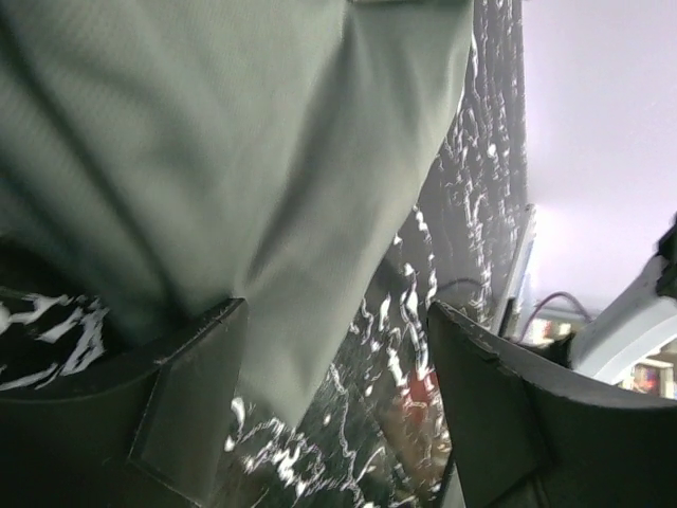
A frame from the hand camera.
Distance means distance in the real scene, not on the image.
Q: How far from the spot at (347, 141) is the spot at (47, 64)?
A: roughly 113 mm
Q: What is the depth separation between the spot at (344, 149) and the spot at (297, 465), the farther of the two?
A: roughly 36 mm
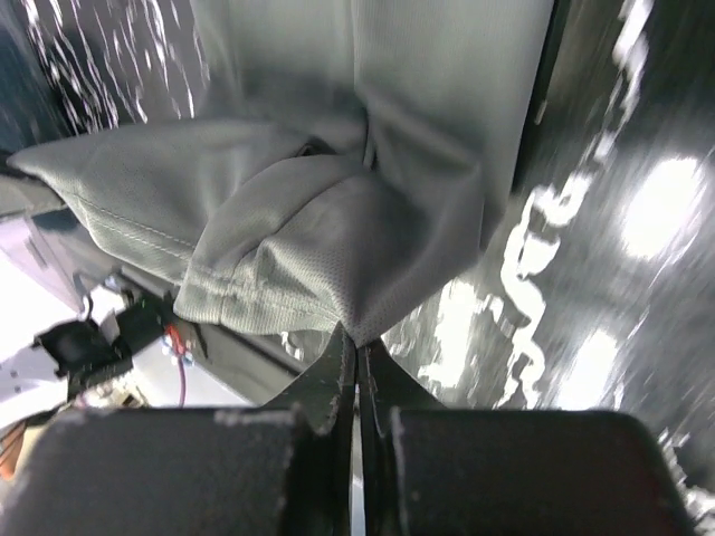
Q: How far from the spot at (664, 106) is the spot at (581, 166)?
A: roughly 34 mm
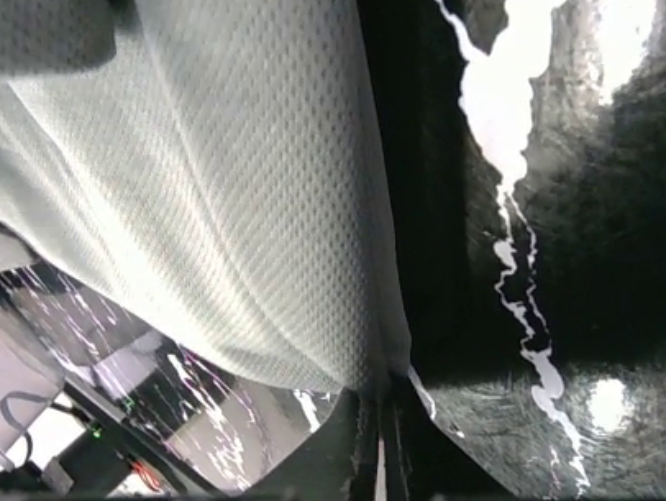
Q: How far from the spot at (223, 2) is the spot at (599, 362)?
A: roughly 76 mm
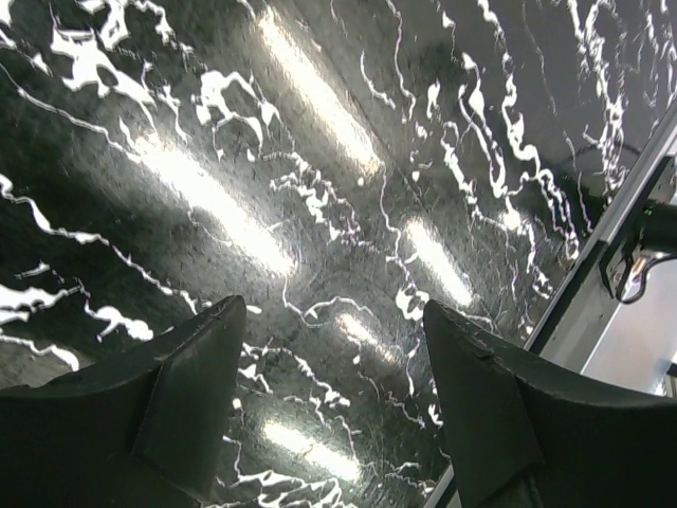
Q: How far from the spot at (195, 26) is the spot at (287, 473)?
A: roughly 274 mm
